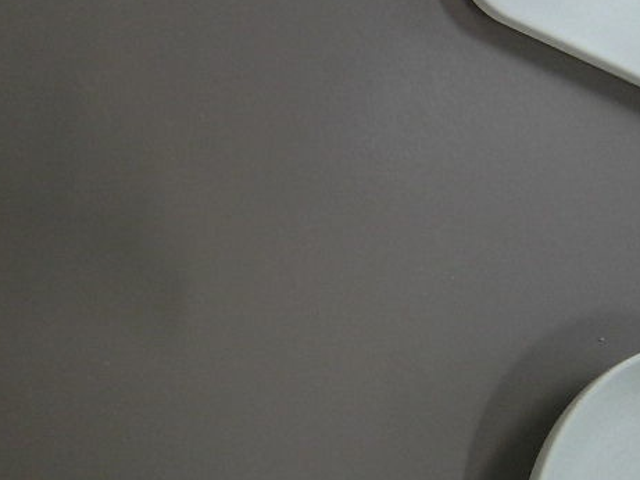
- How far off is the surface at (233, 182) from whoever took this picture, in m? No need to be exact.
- roughly 0.27 metres
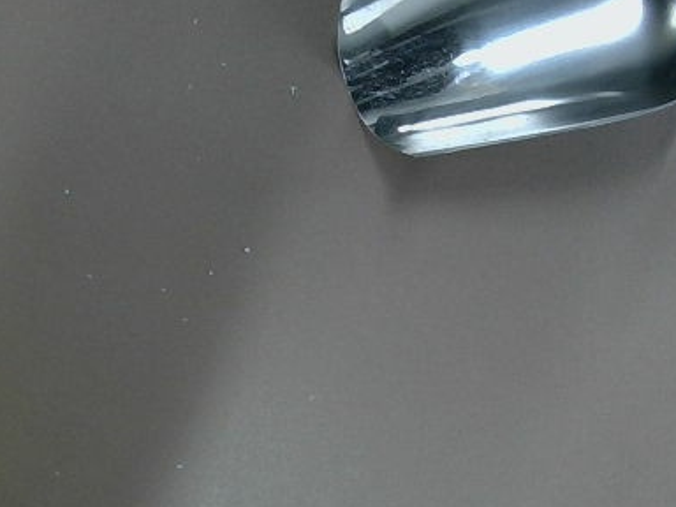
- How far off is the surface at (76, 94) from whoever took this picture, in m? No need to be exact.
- roughly 0.31 metres
